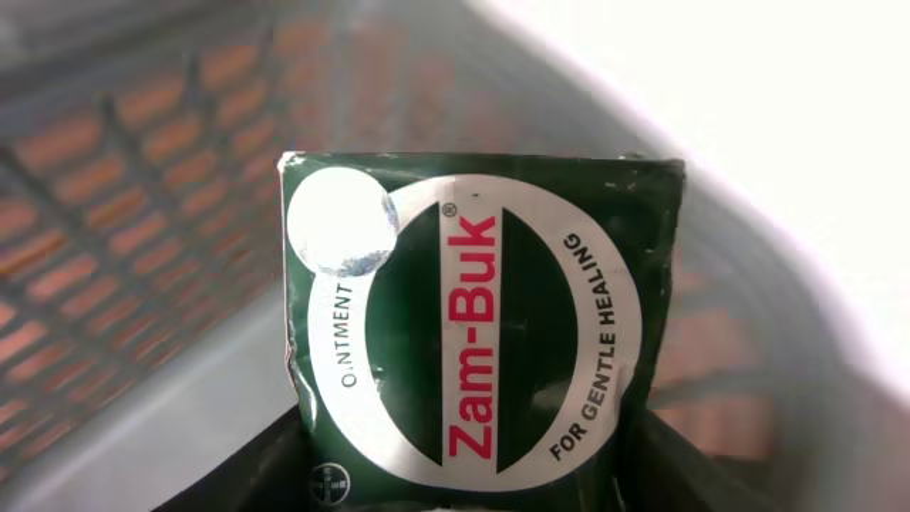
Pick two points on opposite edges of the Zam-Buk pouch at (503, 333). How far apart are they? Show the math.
Real size ≈ 6.3 cm
Edge pixels: (287, 331), (659, 335)
Size in the image = √((659 − 287)² + (335 − 331)²) = 372 px
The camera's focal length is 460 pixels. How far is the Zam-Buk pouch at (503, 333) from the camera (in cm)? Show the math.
Distance from the camera = focal length × real size ÷ size in the image = 460 × 6.3 ÷ 372 = 7.8 cm
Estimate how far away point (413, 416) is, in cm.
7.8
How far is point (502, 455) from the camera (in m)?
0.078
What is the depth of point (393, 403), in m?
0.078
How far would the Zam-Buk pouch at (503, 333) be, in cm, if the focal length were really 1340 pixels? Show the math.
Distance from the camera = focal length × real size ÷ size in the image = 1340 × 6.3 ÷ 372 = 22.7 cm
